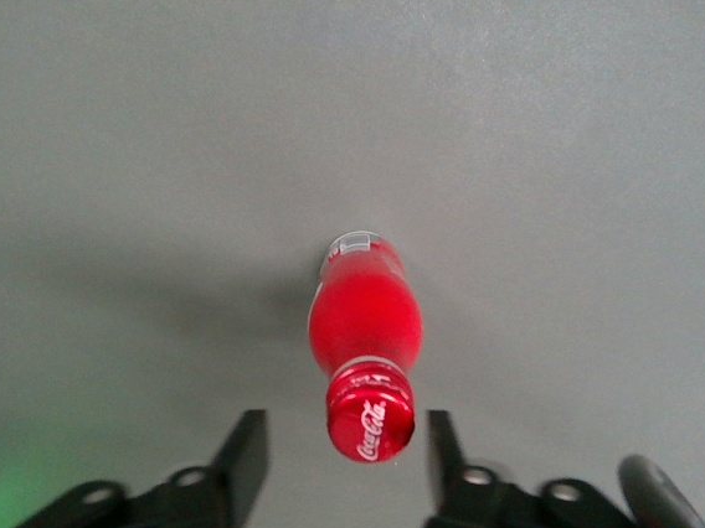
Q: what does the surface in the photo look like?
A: it's a plain, smooth grey surface with some soft shadows on it.
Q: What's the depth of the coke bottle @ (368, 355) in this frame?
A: Approx. 16.7 cm
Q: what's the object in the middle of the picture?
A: a red coca-cola bottle
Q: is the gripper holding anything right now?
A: no, nothing
